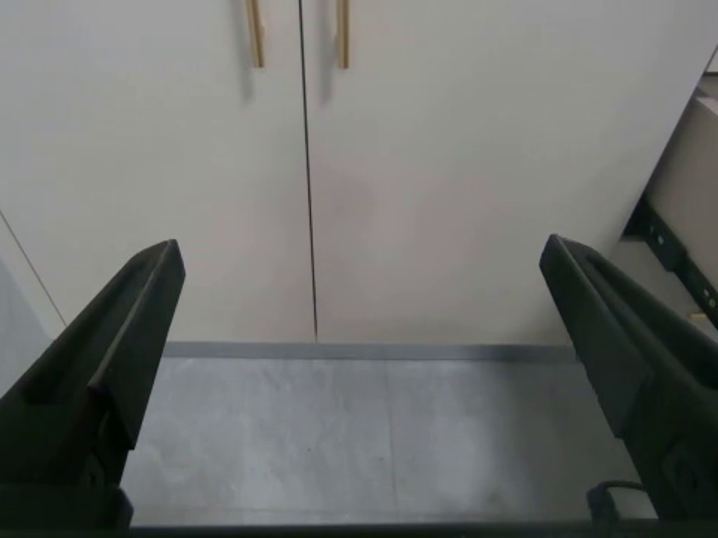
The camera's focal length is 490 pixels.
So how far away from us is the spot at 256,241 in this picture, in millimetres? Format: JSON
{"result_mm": 657}
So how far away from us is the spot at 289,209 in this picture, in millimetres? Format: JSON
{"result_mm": 623}
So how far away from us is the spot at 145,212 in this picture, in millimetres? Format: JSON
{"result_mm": 619}
